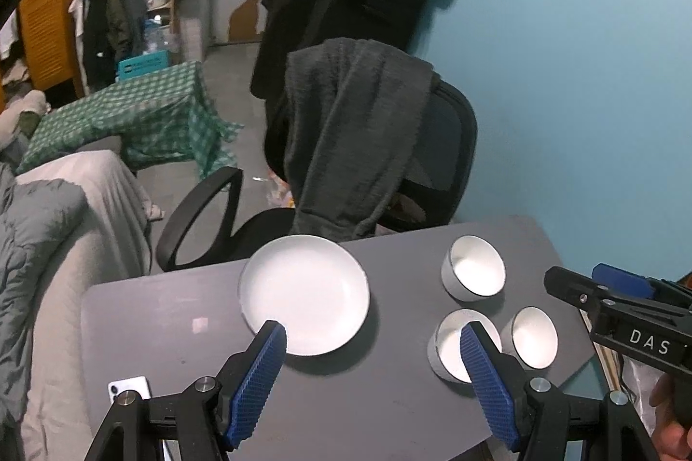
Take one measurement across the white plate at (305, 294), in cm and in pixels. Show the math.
True size ≈ 17.0 cm
Edges: (248, 260), (360, 328)
Apparent size = √((360 - 248)² + (328 - 260)²) = 131 px
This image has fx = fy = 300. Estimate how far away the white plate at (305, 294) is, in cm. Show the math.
Distance from the camera = focal length · true size / apparent size = 300 · 17.0 / 131 = 38.9 cm
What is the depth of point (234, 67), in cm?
183.4
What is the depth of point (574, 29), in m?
0.386
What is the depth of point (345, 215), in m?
0.674
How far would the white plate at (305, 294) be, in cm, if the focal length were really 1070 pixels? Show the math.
Distance from the camera = focal length · true size / apparent size = 1070 · 17.0 / 131 = 138.9 cm
